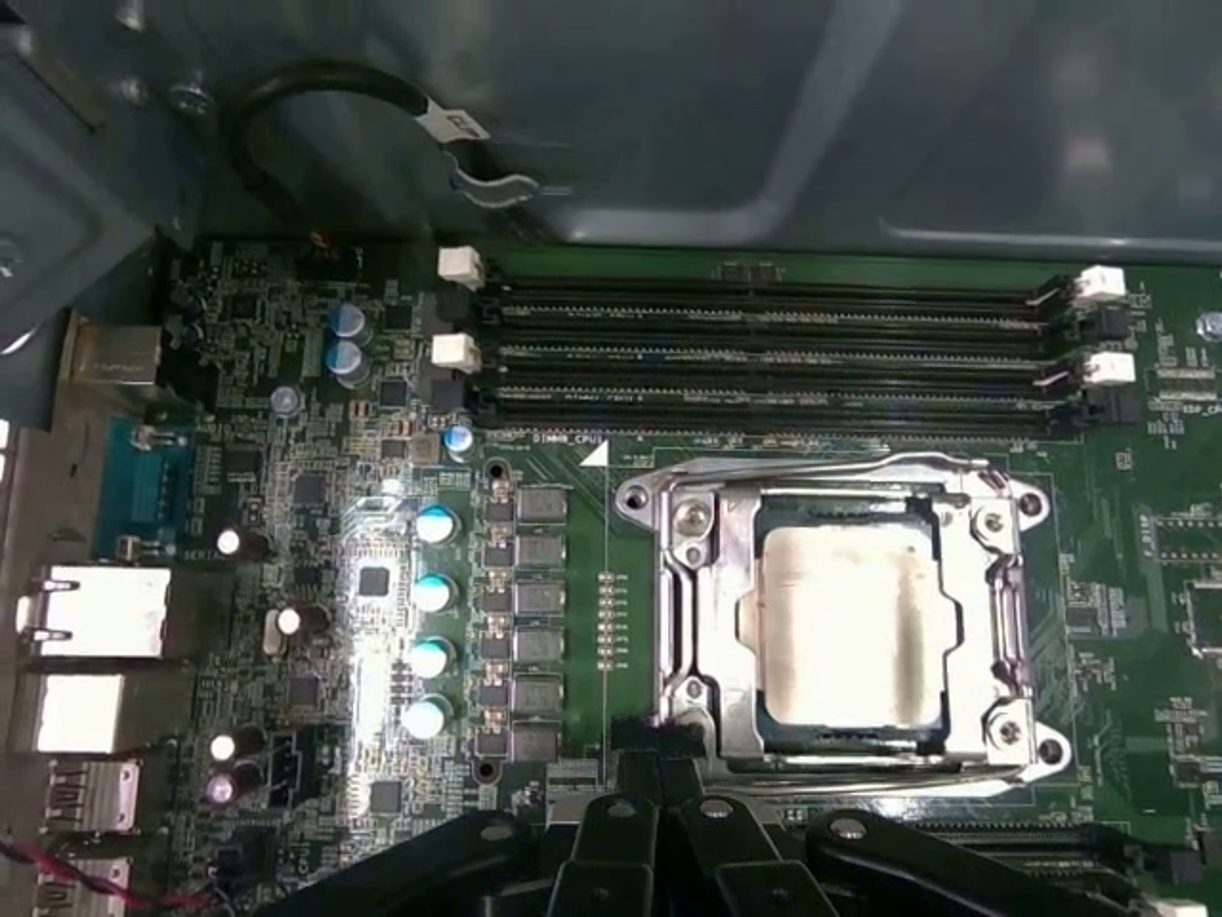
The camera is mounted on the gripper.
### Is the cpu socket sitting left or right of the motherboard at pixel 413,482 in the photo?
right

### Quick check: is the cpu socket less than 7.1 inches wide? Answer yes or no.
yes

